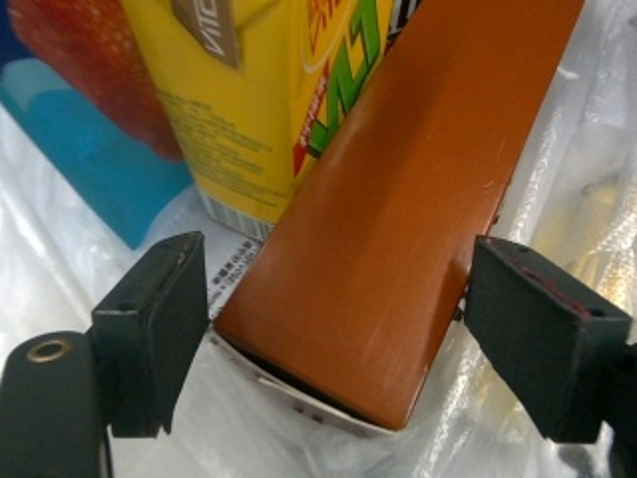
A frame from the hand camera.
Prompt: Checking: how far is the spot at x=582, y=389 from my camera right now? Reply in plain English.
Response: Maybe 6.8 centimeters.

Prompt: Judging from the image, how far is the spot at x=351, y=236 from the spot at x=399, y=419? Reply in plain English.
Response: 4.3 centimeters

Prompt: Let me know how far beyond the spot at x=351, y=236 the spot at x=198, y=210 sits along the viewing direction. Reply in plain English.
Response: About 6.1 centimeters.

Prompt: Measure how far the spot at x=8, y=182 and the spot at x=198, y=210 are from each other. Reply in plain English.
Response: I'd say 8.6 centimeters.

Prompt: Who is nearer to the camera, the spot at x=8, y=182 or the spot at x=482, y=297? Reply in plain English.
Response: The spot at x=482, y=297 is nearer.

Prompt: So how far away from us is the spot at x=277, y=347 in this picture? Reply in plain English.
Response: It's roughly 9.6 centimeters from the lens.

